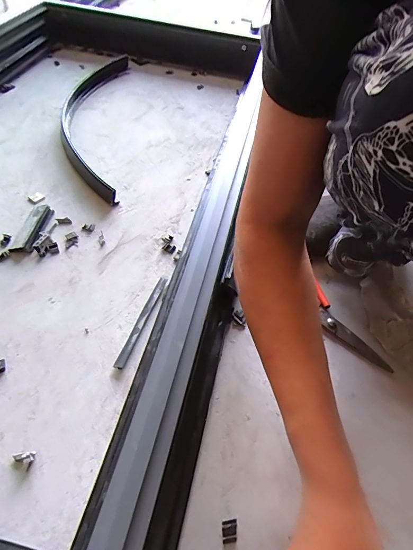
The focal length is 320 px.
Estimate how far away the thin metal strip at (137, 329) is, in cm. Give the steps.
Endpoints: (163, 277), (117, 369)
Real size ≈ 12.4 cm
Apparent size = √((163 - 117)² + (369 - 277)²) = 103 px
Distance = focal length · real size / apparent size = 320 · 12.4 / 103 = 38.5 cm
